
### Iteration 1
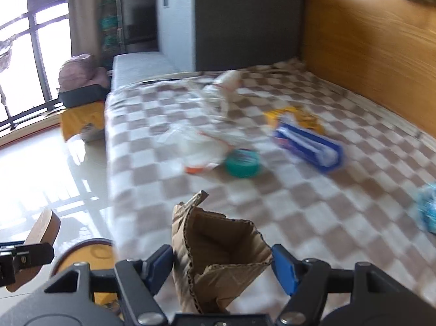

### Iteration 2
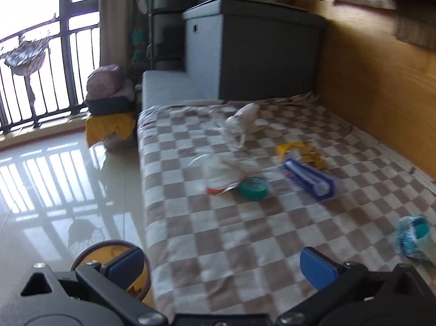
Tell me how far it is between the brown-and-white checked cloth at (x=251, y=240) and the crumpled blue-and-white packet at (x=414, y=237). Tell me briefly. Straight line: 251 millimeters.
